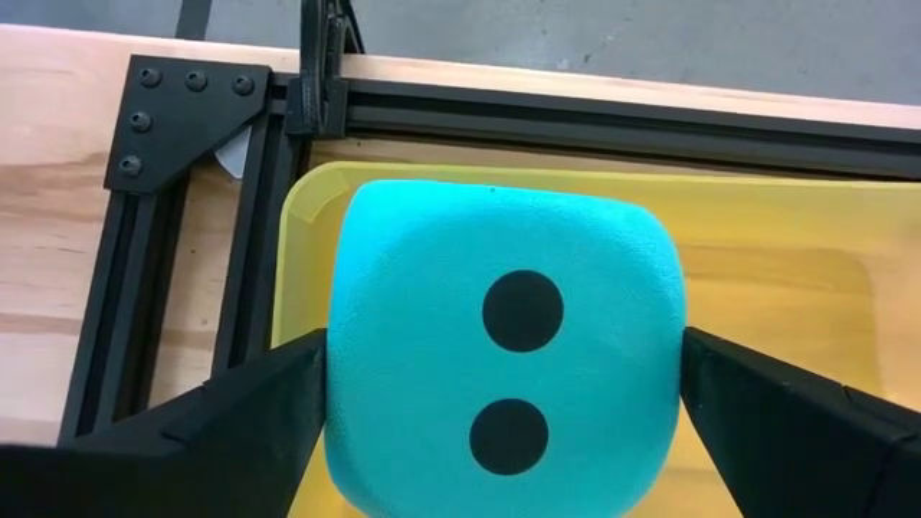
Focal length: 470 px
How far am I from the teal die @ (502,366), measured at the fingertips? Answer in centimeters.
1.2cm
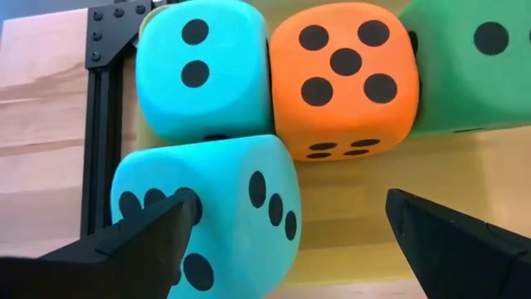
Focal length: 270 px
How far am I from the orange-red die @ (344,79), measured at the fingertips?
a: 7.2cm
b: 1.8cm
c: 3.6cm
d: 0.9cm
a
